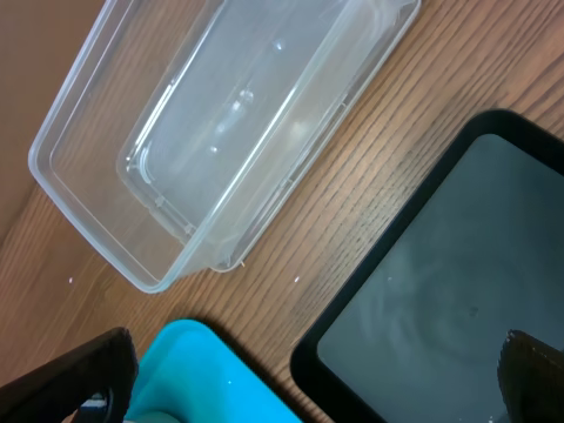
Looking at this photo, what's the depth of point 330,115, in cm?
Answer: About 33.7 cm.
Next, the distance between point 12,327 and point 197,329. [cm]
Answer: About 29.6 cm.
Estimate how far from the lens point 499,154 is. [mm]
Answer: About 282 mm.
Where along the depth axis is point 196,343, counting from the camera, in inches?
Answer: About 15.8 in.
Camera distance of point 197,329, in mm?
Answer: About 398 mm.
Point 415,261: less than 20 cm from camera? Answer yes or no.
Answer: No.
